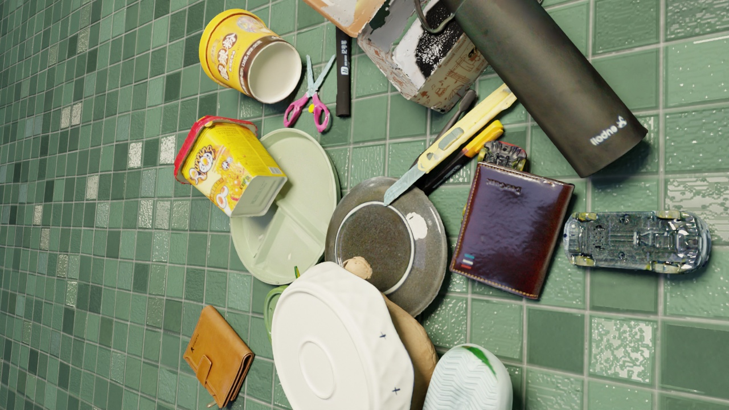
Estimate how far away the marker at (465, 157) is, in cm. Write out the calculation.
Opposite edges: (421, 189), (501, 124)
True size across the view ≈ 11.8 cm
Size in pixels = √((501 − 421)² + (189 − 124)²) = 103 px
Focal length ≈ 520 px
Depth = focal length × true size ÷ size in pixels = 520 × 11.8 ÷ 103 = 59.6 cm
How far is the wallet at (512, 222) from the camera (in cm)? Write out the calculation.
Opposite edges: (527, 172), (492, 286)
True size across the view ≈ 12.2 cm
Size in pixels = √((527 − 492)² + (286 − 172)²) = 119 px
Depth = focal length × true size ÷ size in pixels = 520 × 12.2 ÷ 119 = 53.3 cm
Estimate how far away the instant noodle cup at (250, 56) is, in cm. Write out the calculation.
Opposite edges: (207, 24), (290, 94)
True size across the view ≈ 16.0 cm
Size in pixels = √((290 − 207)² + (94 − 24)²) = 109 px
Depth = focal length × true size ÷ size in pixels = 520 × 16.0 ÷ 109 = 76.3 cm
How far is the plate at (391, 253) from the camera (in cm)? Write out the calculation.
Opposite edges: (336, 206), (445, 276)
True size across the view ≈ 15.4 cm
Size in pixels = √((445 − 336)² + (276 − 206)²) = 130 px
Depth = focal length × true size ÷ size in pixels = 520 × 15.4 ÷ 130 = 61.6 cm
